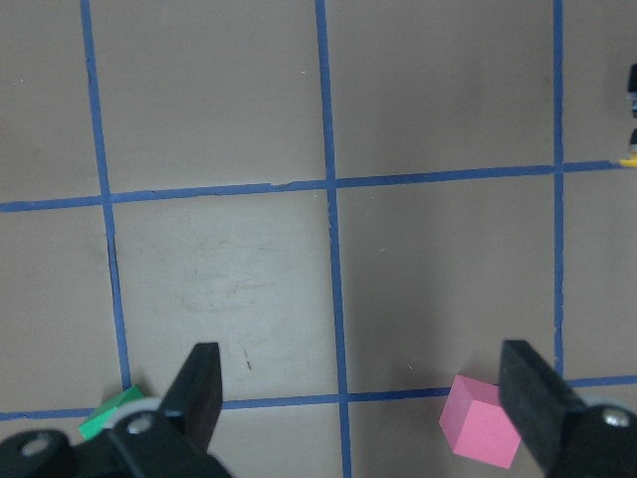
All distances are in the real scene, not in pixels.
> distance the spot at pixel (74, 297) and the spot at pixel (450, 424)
42.4 cm
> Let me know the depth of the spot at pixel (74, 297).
50.4 cm
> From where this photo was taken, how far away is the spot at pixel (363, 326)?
50.7 cm
